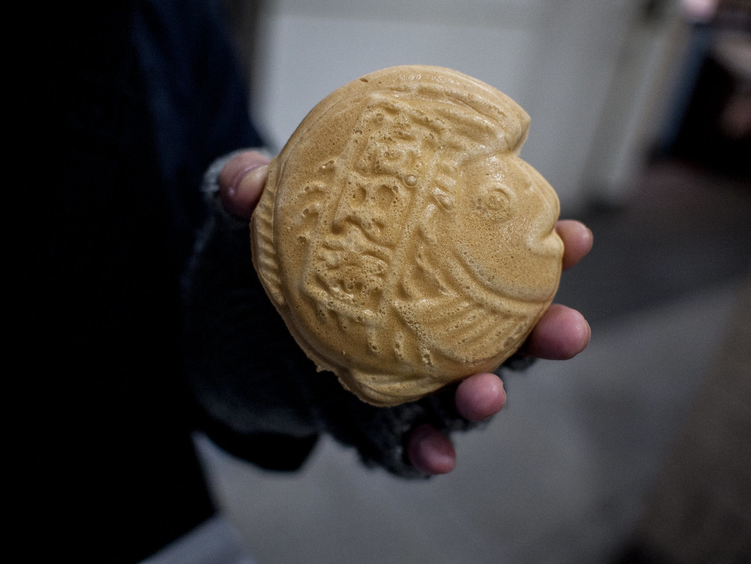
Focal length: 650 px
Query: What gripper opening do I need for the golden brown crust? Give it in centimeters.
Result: 10 centimeters
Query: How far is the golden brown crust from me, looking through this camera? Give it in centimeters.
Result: 19 centimeters
